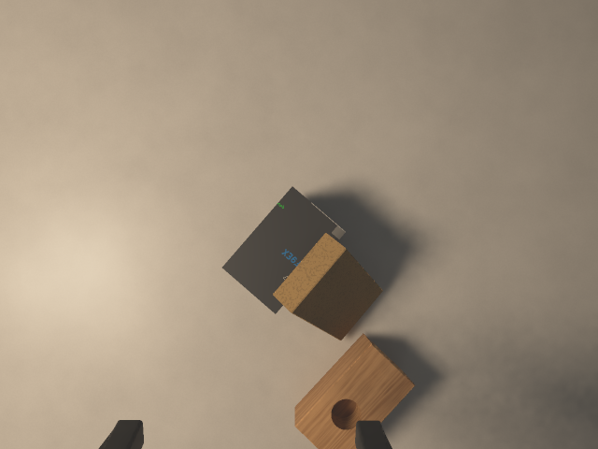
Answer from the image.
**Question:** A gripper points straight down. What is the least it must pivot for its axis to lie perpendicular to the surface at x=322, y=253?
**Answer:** approximately 32 deg

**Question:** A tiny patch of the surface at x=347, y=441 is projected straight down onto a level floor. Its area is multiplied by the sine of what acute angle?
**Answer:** approximately 90 deg

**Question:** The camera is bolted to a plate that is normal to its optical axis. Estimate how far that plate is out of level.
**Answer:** approximately 3 deg

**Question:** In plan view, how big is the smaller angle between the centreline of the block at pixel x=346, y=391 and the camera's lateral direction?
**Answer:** approximately 46 deg

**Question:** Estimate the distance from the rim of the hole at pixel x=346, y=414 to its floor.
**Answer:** approximately 1.9 centimetres

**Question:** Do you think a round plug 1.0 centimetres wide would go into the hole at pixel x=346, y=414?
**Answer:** yes

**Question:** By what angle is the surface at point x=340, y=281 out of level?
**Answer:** approximately 58 deg

